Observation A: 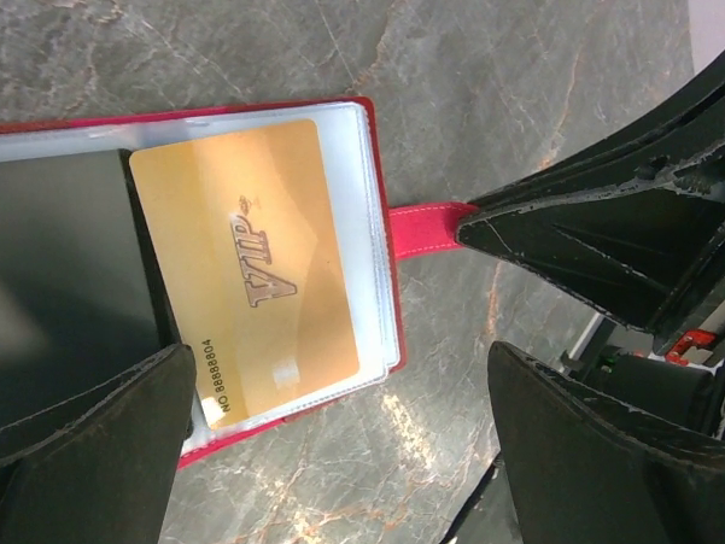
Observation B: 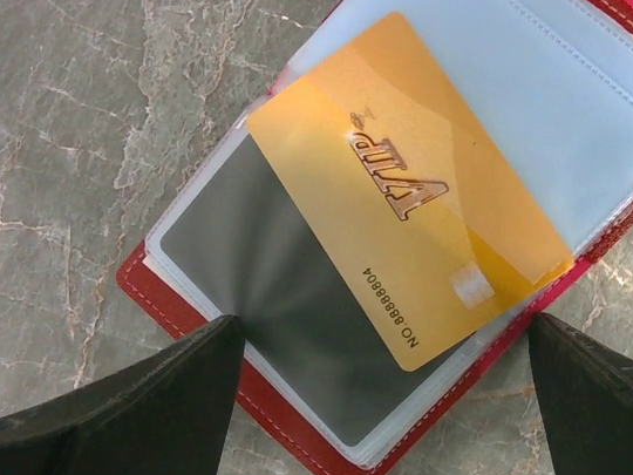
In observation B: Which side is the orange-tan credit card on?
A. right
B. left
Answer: A. right
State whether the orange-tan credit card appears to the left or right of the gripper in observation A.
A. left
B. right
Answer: A. left
